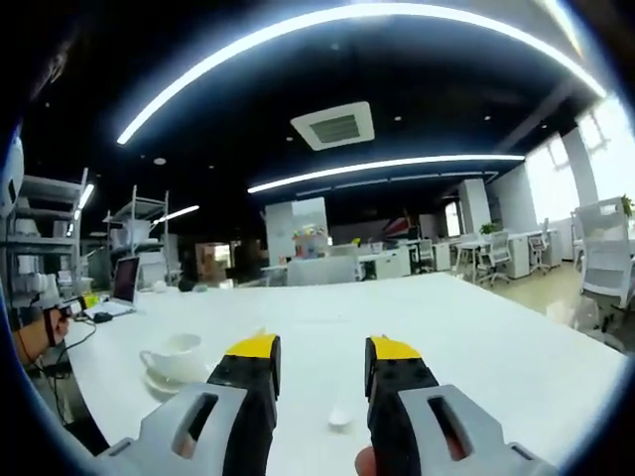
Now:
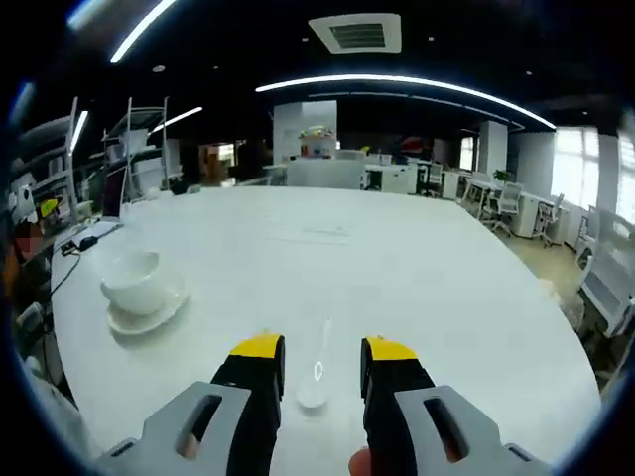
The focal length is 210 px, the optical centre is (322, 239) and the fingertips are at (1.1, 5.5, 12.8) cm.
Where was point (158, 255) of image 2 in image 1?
[196, 336]
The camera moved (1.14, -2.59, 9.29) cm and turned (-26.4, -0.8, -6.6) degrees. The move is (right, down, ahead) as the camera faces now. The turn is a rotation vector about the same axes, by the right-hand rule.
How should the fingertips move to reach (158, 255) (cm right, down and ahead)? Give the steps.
In image 1: (196, 336)
Lens distortion: too large to triangulate
Depth by eye ≈ 22.2 cm
Right of the camera ≈ -22.5 cm
Down from the camera ≈ 2.1 cm
Offset = (right, down, depth) − fingertips = (-22.5, 2.1, 22.2) − (1.1, 5.5, 12.8) = (-23.6, -3.4, 9.4) cm
Between the fingers? no
